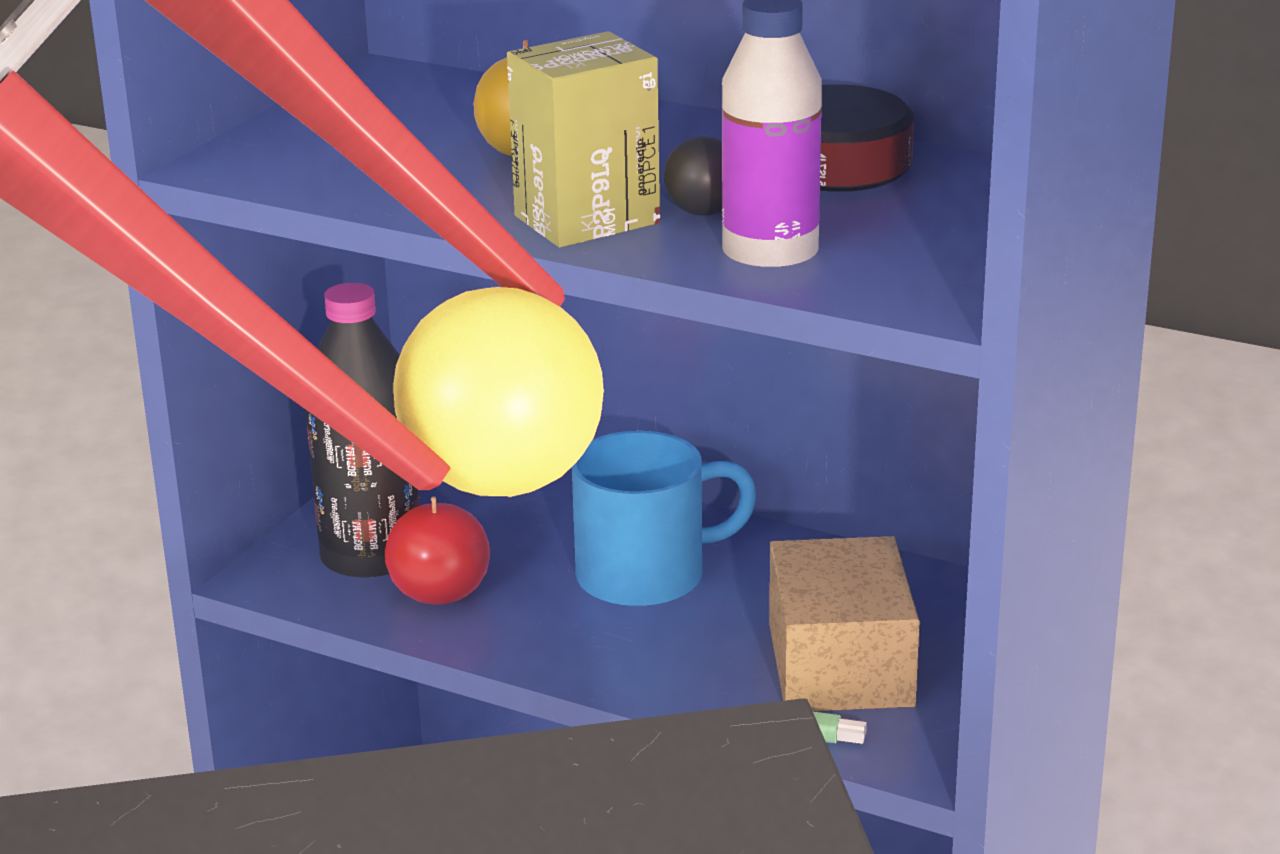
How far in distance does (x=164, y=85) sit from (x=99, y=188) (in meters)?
0.924

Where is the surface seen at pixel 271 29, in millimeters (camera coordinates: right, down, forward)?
(-72, -78, 455)

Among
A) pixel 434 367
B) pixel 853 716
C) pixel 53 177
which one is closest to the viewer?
pixel 53 177

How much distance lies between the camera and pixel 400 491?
1447 millimetres

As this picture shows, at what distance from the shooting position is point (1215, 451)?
277.0 centimetres

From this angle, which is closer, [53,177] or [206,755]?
[53,177]

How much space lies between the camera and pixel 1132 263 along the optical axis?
127.6 centimetres

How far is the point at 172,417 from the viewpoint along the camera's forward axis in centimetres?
139.5

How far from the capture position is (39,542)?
2634 millimetres

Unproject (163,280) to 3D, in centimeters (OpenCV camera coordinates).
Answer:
(-9.0, -2.8, 43.6)

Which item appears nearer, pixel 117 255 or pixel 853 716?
pixel 117 255

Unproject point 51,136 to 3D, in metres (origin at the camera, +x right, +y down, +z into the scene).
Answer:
(-0.108, -0.053, 0.424)

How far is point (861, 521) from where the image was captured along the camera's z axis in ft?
4.874

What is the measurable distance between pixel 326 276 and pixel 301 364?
3.549 ft

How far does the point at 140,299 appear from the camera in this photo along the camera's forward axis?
4.458 ft

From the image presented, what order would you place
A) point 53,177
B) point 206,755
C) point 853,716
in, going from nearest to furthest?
point 53,177
point 853,716
point 206,755

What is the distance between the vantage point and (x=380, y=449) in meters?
0.454

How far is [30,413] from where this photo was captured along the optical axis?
9.561 ft

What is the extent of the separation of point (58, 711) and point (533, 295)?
197.9cm

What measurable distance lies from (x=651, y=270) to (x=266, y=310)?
2.487 feet

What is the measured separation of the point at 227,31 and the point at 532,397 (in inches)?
3.74

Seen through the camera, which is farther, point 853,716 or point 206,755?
point 206,755

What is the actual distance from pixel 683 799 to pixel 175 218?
24.97 inches
